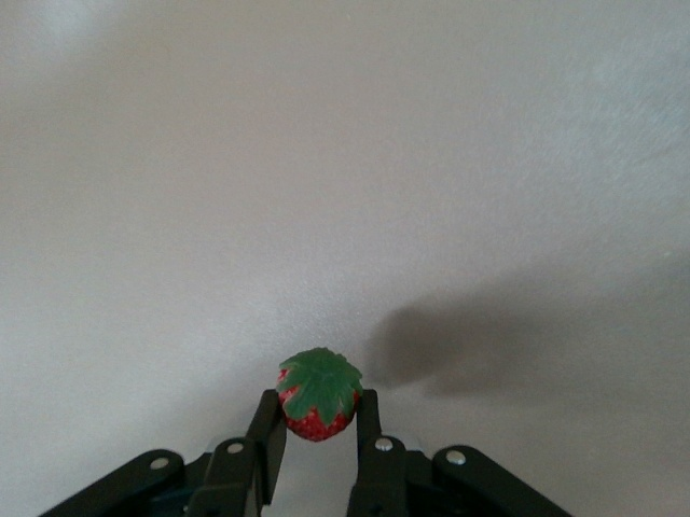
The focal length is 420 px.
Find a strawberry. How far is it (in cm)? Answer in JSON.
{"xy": [319, 401], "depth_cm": 14.1}
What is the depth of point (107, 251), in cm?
24.9
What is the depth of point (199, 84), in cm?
21.7
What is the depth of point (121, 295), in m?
0.248
